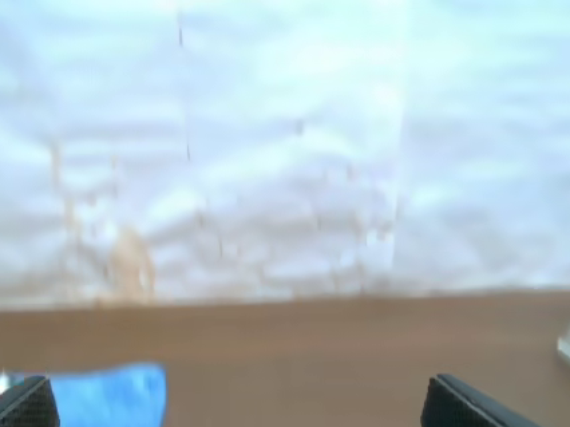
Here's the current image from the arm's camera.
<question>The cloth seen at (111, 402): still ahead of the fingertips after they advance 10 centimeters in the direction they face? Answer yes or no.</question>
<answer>yes</answer>
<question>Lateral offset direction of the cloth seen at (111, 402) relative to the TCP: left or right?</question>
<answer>left</answer>
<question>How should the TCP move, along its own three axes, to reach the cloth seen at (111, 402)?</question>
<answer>left: 13.4 centimeters, down: 26.6 centimeters and forward: 24.0 centimeters</answer>
